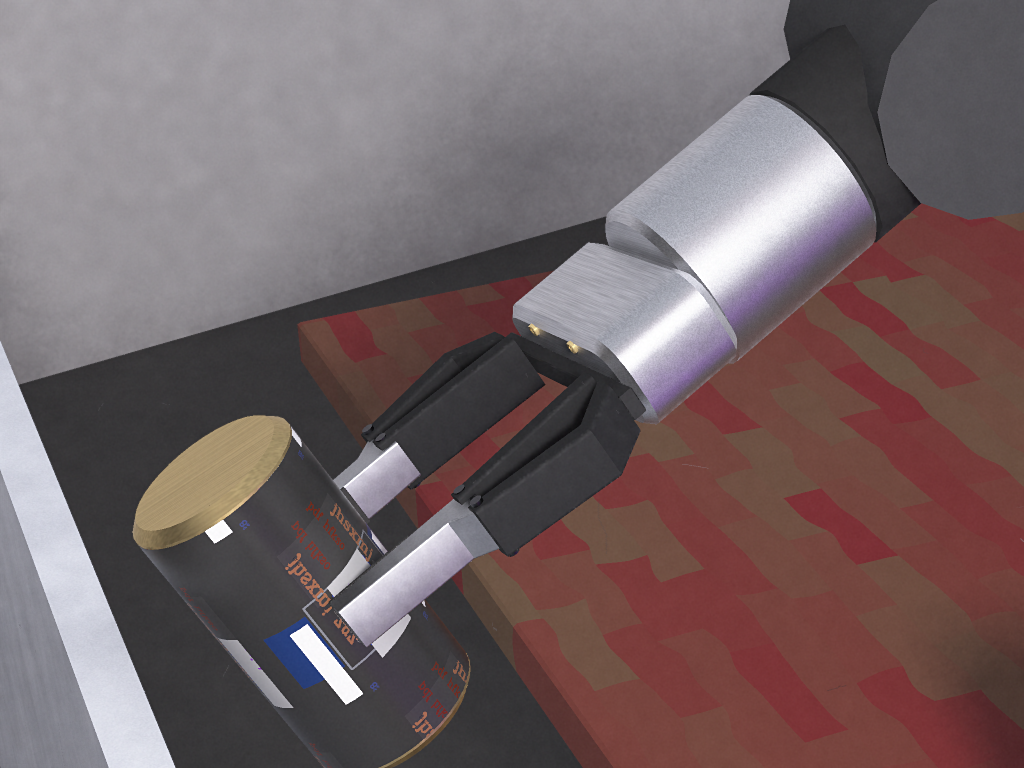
pixel <670, 13>/the can @ <278, 584> closer to camera = The can @ <278, 584>.
further back: pixel <666, 362> or pixel <503, 272> = Pixel <503, 272>.
pixel <827, 560> distance to camera = 1.1 m.
depth to pixel <278, 723> = 2.5 m.
pixel <827, 560> → the can @ <278, 584> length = 0.5 m.
lens-to-pixel <263, 7> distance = 3.3 m.
est. distance pixel <625, 570> to pixel <263, 7> = 2.3 m.
